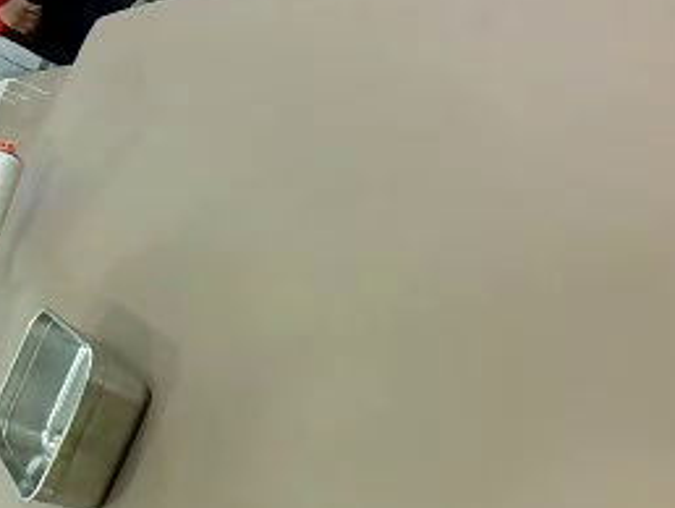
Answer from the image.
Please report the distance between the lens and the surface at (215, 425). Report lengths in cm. About 59.1 cm from the camera.
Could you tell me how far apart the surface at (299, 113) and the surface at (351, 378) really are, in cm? Around 24.1 cm.
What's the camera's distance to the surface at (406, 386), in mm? Somewhere near 469 mm.
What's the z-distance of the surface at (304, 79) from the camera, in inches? 27.3 in, roughly.
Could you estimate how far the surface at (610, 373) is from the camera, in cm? The depth is 37.7 cm.
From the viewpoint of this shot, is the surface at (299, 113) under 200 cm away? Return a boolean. true
